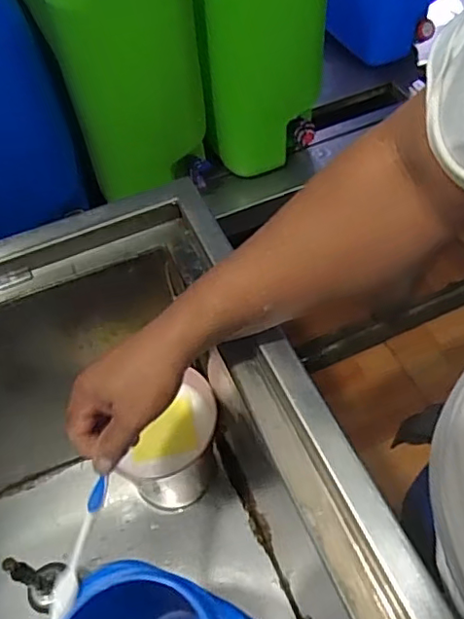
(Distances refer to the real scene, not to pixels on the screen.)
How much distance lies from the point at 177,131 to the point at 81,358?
0.388m

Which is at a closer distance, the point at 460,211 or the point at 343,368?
the point at 460,211

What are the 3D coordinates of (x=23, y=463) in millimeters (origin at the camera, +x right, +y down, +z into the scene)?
(-317, 234, 911)

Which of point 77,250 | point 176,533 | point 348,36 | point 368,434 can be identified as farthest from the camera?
point 368,434

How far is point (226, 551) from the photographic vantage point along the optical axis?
31.52 inches

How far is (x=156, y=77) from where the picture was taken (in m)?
0.778

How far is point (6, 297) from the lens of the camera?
57.2 centimetres

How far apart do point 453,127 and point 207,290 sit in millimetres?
203

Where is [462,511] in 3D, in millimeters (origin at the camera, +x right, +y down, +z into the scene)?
(138, 120, 347)

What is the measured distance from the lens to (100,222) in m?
0.581

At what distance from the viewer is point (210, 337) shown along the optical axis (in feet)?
1.427

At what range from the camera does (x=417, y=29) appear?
3.671ft

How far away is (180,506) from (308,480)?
440 mm

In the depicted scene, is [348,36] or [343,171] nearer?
[343,171]

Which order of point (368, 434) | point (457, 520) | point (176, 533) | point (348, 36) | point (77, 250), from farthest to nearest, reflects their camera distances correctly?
point (368, 434) > point (348, 36) > point (176, 533) > point (77, 250) > point (457, 520)

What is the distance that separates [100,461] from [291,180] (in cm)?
62.8

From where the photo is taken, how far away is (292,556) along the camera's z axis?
0.805m

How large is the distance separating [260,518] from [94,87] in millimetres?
629

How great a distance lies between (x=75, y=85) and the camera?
73.8 cm

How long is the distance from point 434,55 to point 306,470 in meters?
0.309

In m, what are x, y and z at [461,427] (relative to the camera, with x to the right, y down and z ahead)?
(0.142, 0.073, 0.356)

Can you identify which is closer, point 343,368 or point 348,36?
point 348,36

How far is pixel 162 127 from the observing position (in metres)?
0.862
